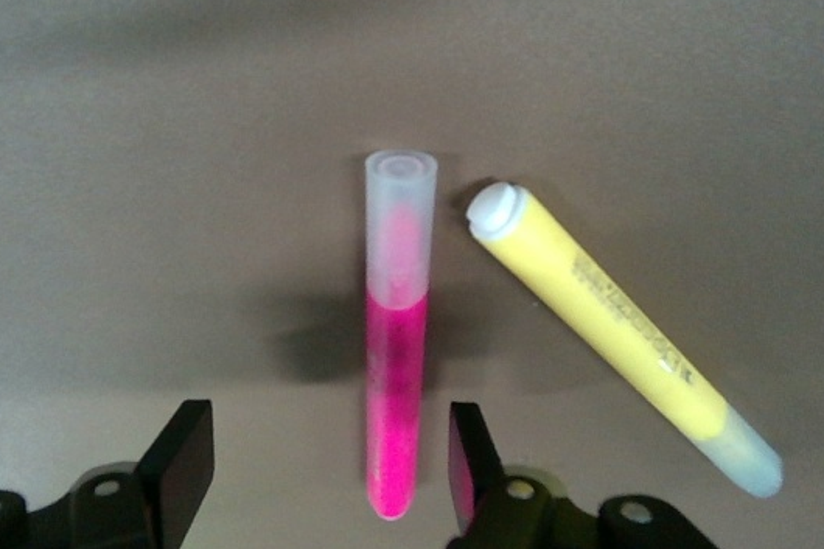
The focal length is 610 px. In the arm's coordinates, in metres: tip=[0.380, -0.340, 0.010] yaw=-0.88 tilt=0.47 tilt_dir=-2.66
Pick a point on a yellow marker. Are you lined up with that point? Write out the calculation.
Yellow marker: at (622, 336)
Going straight down, the gripper lands at: (339, 391)
Offset right in the image ≈ 0.073 m
Offset up in the image ≈ 0.037 m
Image right, in the arm's axes = (cos(yaw), sin(yaw)) = (cos(-0.88), sin(-0.88)) = (0.637, -0.771)
Image up, in the arm's axes = (-sin(yaw), cos(yaw)) = (0.771, 0.637)
Move = offset right × image right + offset up × image up = 0.073 × (0.637, -0.771) + 0.037 × (0.771, 0.637) = (0.075, -0.033) m
Target = tip + move = (0.380, -0.340) + (0.075, -0.033) = (0.455, -0.373) m
Length of the move = √(0.075² + (-0.033)²) = 0.082 m
Lined up (within 0.02 m)? 0.082 ≥ 0.02, so no
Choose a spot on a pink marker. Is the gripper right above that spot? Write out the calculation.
Pink marker: at (394, 377)
Going straight down, the gripper lands at: (339, 391)
Offset right in the image ≈ 0.017 m
Offset up in the image ≈ 0.017 m
Image right, in the arm's axes = (cos(yaw), sin(yaw)) = (cos(-0.88), sin(-0.88)) = (0.637, -0.771)
Image up, in the arm's axes = (-sin(yaw), cos(yaw)) = (0.771, 0.637)
Move = offset right × image right + offset up × image up = 0.017 × (0.637, -0.771) + 0.017 × (0.771, 0.637) = (0.024, -0.002) m
Target = tip + move = (0.380, -0.340) + (0.024, -0.002) = (0.404, -0.342) m
Length of the move = √(0.024² + (-0.002)²) = 0.024 m
Lined up (within 0.02 m)? 0.024 ≥ 0.02, so no
